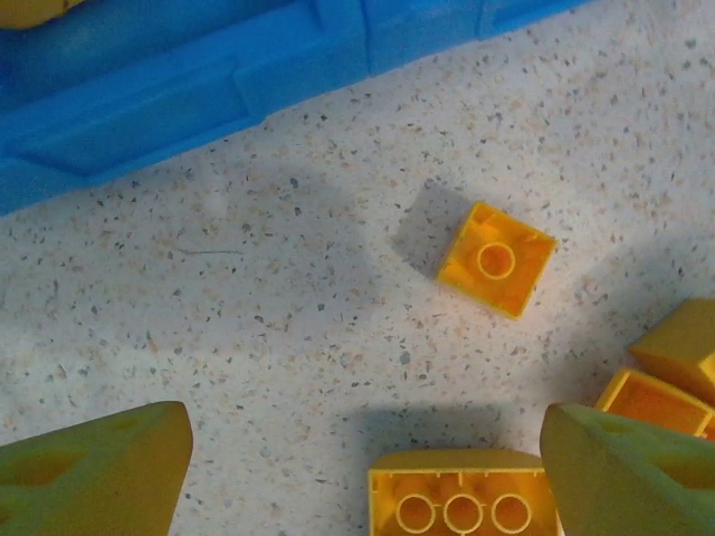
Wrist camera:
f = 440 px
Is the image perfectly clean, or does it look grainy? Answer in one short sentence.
The image looks somewhat grainy and soft.

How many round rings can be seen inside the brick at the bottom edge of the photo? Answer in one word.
Three

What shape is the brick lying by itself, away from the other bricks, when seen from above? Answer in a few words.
Roughly square

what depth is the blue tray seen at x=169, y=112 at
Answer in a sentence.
The range from the camera to the blue tray seen at x=169, y=112 is 136 mm.

